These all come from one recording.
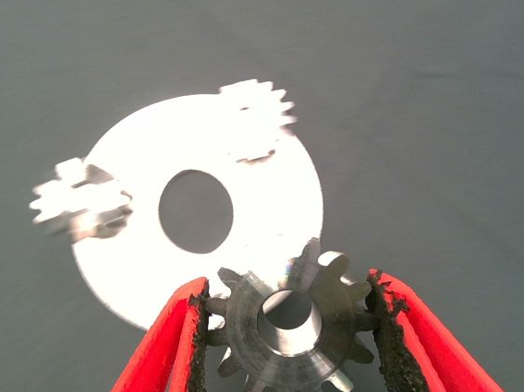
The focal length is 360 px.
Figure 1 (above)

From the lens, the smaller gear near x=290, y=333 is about nine centimetres away.
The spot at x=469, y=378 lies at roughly six centimetres from the camera.
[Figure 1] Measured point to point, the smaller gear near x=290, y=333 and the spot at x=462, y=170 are eighteen centimetres apart.
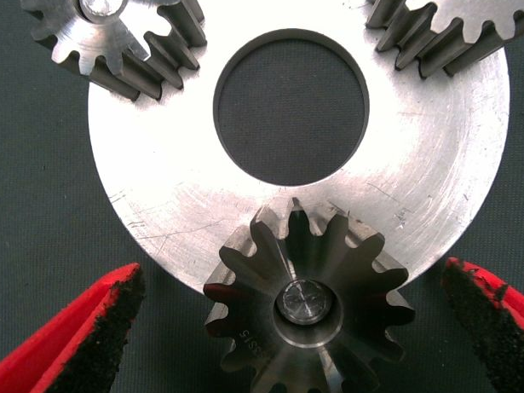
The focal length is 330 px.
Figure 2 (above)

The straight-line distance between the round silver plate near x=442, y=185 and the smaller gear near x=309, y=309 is six centimetres.
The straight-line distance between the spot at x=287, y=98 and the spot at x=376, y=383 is nine centimetres.
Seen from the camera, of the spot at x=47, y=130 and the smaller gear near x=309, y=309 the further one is the spot at x=47, y=130.
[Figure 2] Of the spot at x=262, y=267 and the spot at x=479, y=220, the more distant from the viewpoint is the spot at x=479, y=220.
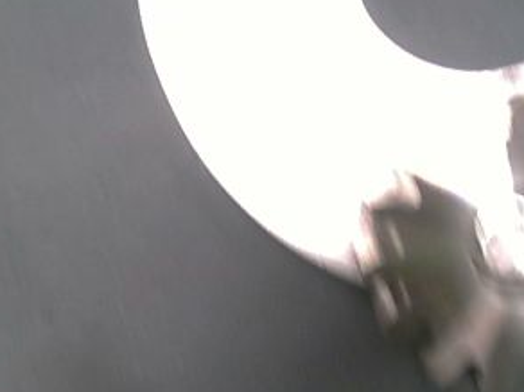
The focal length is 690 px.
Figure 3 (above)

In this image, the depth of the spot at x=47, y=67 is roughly fifteen centimetres.
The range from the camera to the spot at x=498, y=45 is fourteen centimetres.
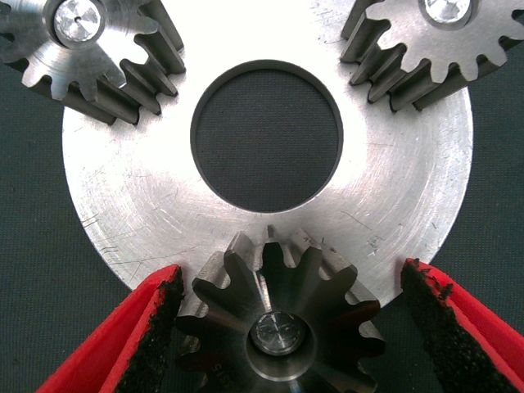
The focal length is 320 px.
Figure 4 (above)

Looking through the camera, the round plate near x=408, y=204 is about ten centimetres away.
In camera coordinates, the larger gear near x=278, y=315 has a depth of eight centimetres.
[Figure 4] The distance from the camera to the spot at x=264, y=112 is eleven centimetres.
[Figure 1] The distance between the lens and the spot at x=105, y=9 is twenty-three centimetres.
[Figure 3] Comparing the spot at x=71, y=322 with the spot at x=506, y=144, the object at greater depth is the spot at x=71, y=322.
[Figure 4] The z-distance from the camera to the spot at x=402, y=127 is ten centimetres.
